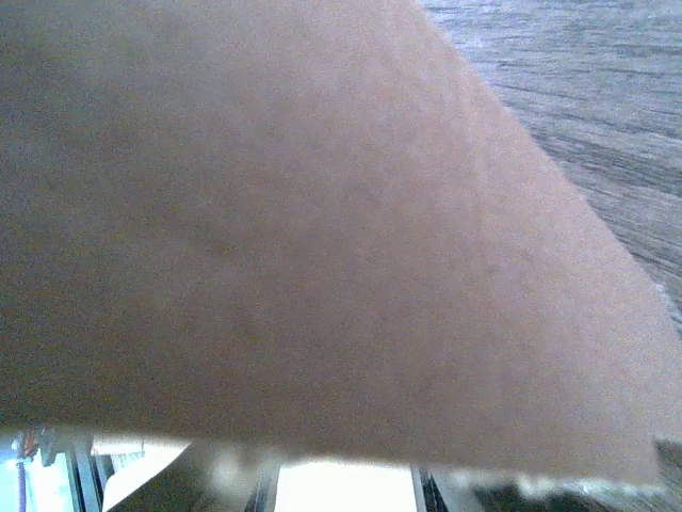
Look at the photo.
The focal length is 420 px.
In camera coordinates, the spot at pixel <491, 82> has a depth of 104 mm.
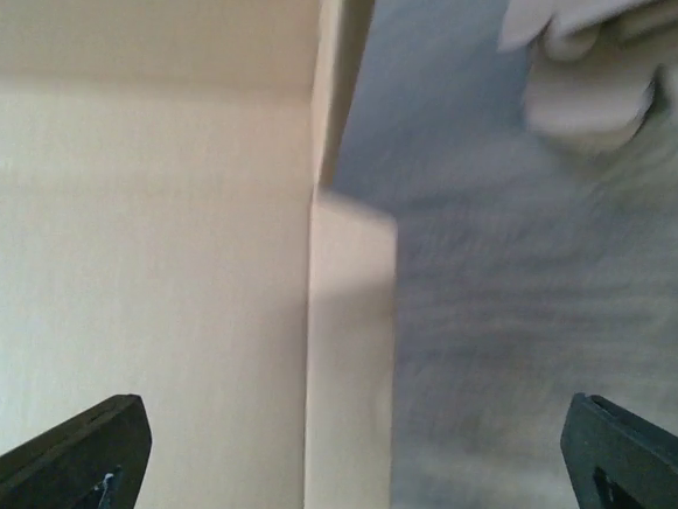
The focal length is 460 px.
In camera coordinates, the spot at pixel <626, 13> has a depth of 196 mm.
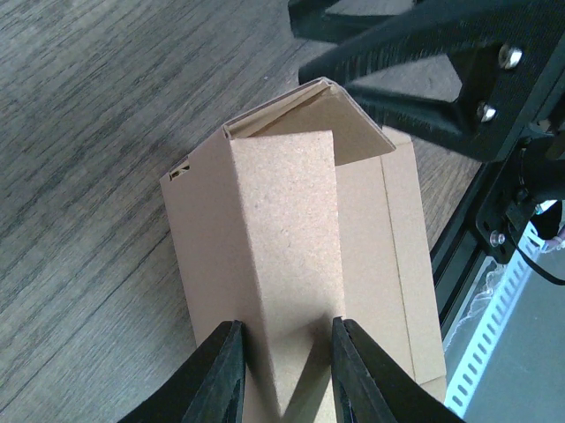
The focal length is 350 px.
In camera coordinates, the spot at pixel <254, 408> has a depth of 101 mm.
